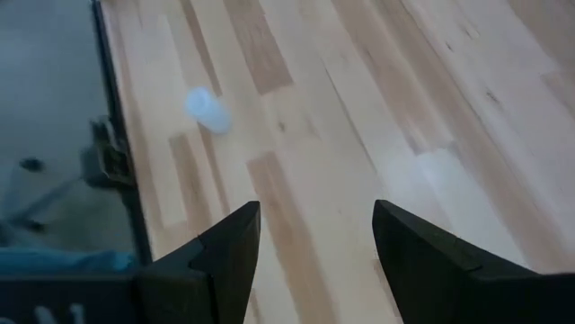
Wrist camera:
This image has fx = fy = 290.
more distant: the spot at column 281, row 61 or the lone bottle at column 207, row 107 ... The spot at column 281, row 61.
the spot at column 258, row 103 distance to camera ... 37 cm.
depth reading for the spot at column 420, row 296 ... 7 cm.
nearest pick (the spot at column 304, row 146, the spot at column 450, row 269) ... The spot at column 450, row 269.
the spot at column 127, row 163/the spot at column 390, row 254 closer to camera ... The spot at column 390, row 254.
Euclidean the lone bottle at column 207, row 107–the spot at column 127, row 163 ... 14 cm.
